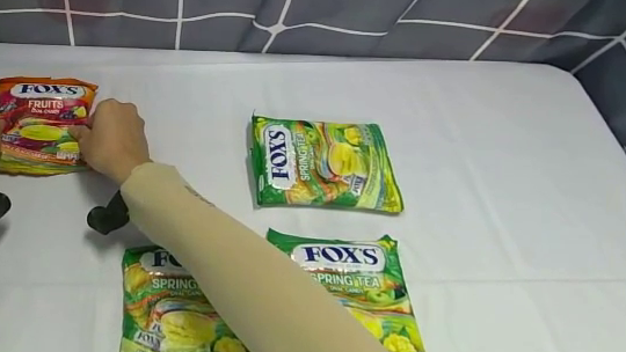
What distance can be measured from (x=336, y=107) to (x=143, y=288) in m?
0.368

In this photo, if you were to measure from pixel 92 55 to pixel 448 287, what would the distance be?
543mm

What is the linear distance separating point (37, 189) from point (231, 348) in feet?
0.931

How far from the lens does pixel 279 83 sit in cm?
76.3

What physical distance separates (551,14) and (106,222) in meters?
0.665

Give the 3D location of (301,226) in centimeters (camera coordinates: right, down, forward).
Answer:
(-1.5, 6.3, 64.4)

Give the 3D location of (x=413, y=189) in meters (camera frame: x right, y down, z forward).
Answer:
(0.112, 0.014, 0.702)

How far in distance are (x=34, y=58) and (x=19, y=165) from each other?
0.696ft

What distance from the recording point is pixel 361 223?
66.5 centimetres

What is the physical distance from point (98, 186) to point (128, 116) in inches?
4.22

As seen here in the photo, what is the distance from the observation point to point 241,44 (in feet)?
2.540

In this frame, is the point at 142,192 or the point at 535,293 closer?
the point at 142,192

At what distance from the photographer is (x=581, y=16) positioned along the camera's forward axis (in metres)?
0.814

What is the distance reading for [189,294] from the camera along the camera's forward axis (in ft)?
1.785

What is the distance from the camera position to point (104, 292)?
0.551 m

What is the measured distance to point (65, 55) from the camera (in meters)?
0.700

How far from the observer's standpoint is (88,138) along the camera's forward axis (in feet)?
1.801

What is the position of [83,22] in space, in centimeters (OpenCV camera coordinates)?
(-31.0, -23.3, 67.9)

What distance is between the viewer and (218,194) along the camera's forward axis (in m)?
0.635
